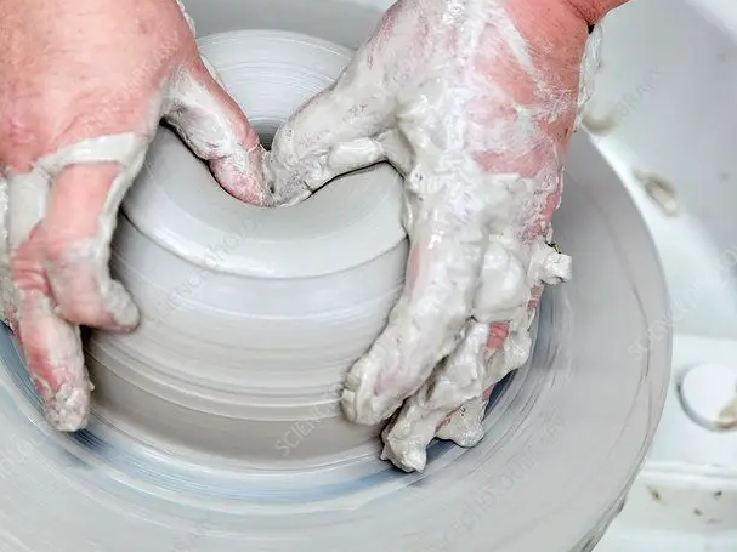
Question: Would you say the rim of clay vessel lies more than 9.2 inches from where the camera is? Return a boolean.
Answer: True

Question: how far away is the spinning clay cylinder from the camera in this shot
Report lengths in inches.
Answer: 22.2

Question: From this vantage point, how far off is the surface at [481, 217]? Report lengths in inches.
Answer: 22.2

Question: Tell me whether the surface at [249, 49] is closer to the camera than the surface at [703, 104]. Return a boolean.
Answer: True

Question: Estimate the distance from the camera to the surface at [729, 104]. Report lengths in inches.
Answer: 32.1

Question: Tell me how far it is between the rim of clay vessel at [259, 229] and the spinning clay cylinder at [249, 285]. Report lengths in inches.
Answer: 0.9

